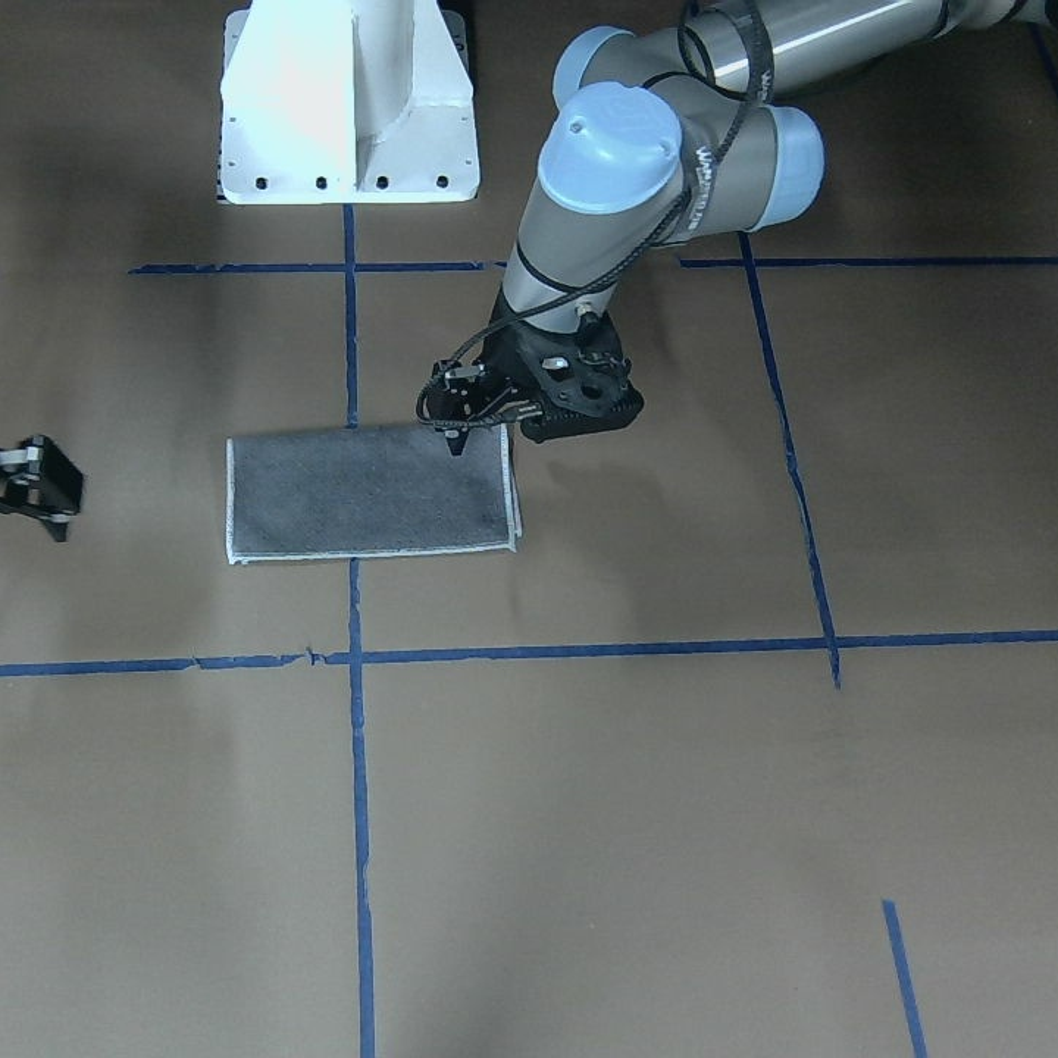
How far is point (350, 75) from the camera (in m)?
0.95
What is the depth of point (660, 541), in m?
0.89
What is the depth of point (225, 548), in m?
0.87
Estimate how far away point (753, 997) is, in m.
0.74
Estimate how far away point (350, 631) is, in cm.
84.2
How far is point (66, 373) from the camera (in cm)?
93.0
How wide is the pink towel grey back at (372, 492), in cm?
11.6
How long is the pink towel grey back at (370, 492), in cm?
25.0
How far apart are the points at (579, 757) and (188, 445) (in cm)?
43.6
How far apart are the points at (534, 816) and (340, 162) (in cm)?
64.9
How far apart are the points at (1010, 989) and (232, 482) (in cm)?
72.6
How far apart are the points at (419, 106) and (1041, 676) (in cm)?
80.1
